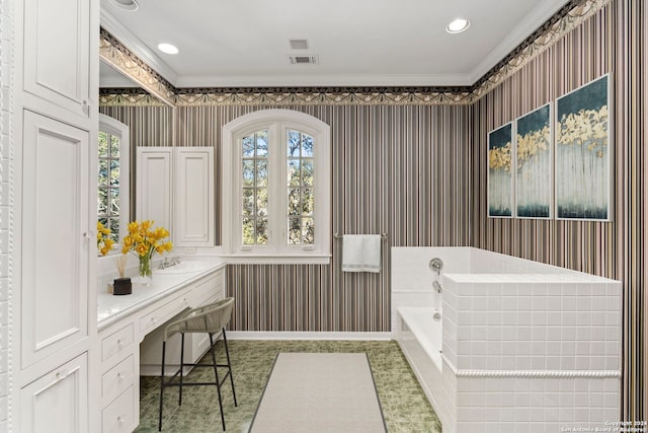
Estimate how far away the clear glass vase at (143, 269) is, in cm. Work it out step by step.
Opposite edges: (146, 256), (143, 284)
True size: about 20.4 cm
Apparent size = sqrt((146 - 143)^2 + (284 - 256)^2) = 28 px
Focal length: about 370 px
Depth = focal length * true size / apparent size = 370 * 20.4 / 28 = 269.6 cm
